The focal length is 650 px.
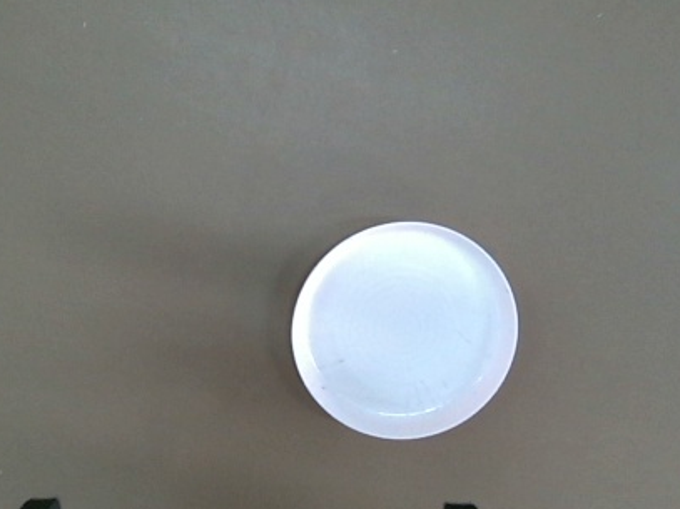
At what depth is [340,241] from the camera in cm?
53.4

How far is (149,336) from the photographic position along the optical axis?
1.765 ft

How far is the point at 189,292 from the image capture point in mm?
534

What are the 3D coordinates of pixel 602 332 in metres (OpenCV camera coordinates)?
(0.222, 0.067, 0.559)

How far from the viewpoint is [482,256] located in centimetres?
52.7

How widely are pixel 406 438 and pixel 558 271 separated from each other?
192mm

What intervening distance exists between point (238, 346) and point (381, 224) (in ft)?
0.520

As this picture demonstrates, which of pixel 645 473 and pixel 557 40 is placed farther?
pixel 645 473

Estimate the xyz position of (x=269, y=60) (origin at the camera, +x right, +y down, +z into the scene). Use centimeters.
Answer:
(-5.5, -15.0, 50.7)

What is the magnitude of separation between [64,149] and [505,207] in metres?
0.359

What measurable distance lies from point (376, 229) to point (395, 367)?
0.396 ft

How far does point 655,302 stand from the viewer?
0.557 m

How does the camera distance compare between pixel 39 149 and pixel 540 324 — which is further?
pixel 540 324

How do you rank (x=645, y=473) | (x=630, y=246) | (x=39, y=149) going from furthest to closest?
1. (x=645, y=473)
2. (x=630, y=246)
3. (x=39, y=149)

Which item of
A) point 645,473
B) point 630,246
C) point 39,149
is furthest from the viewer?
point 645,473

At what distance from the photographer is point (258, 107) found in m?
0.512

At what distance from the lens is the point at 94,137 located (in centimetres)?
50.8

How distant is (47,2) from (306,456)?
42.7cm

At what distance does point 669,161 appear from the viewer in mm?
538

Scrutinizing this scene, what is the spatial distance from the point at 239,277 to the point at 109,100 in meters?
0.174

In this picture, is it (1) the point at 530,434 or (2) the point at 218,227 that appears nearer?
(2) the point at 218,227

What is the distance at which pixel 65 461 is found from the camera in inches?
21.76

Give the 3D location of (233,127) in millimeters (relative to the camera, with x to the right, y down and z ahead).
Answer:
(-85, -100, 514)
